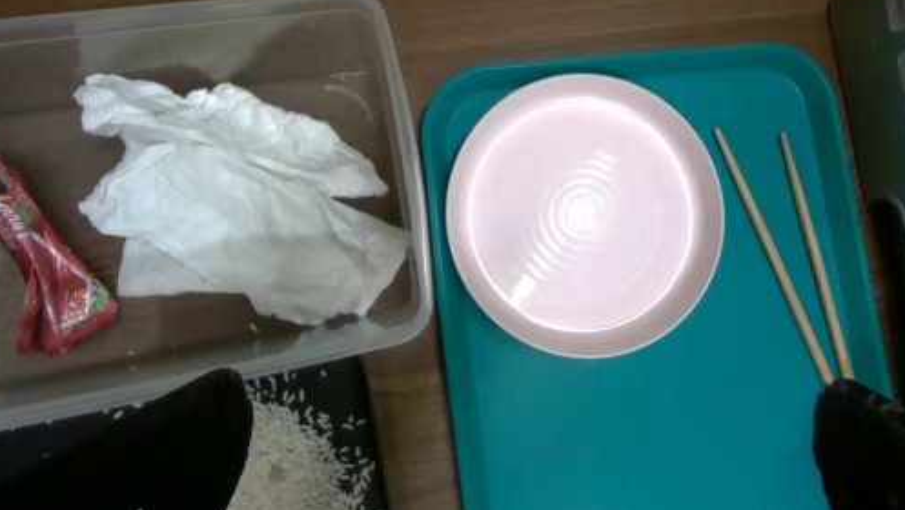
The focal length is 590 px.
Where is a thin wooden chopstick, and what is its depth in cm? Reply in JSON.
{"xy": [791, 161], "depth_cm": 44.0}
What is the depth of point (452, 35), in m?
0.416
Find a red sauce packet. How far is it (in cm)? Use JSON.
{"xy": [70, 303], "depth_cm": 33.3}
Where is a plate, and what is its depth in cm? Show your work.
Pixel: (583, 208)
Edges: (584, 75), (584, 356)
Size in the image = 356 − 75 = 281 px
Real size ≈ 18.4 cm
Distance from the camera = focal length × real size / size in the image = 590 × 18.4 / 281 = 38.6 cm
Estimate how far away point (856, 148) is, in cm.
45.3
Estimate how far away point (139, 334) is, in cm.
35.3
